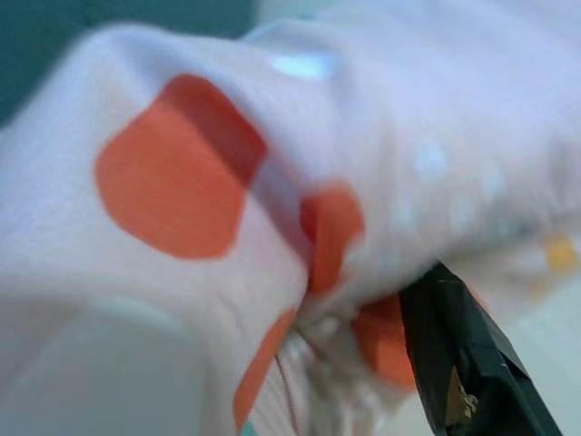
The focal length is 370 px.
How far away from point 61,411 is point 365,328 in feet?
0.23

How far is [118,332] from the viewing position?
0.238 ft

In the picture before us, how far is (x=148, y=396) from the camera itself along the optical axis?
72mm

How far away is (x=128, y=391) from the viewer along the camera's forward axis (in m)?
0.07

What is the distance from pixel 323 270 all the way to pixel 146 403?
0.04 m

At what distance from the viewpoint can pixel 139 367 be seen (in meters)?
0.07

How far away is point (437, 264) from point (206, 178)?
0.155ft

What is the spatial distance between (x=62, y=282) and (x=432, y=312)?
0.250 feet

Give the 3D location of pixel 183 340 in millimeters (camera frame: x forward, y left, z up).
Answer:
(73, 21, -25)

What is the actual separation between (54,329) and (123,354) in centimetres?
1.4

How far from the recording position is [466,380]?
6.6 centimetres

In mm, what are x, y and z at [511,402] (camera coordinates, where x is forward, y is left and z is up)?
(64, -38, -33)

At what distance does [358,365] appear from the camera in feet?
0.35

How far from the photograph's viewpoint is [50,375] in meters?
0.07

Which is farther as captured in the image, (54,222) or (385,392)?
(385,392)

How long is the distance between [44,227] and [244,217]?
0.04m

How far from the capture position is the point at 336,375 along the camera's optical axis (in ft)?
0.35

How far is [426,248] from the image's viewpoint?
75 millimetres

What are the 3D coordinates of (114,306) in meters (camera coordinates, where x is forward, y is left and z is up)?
(0.073, 0.035, -0.018)

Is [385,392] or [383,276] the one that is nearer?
[383,276]
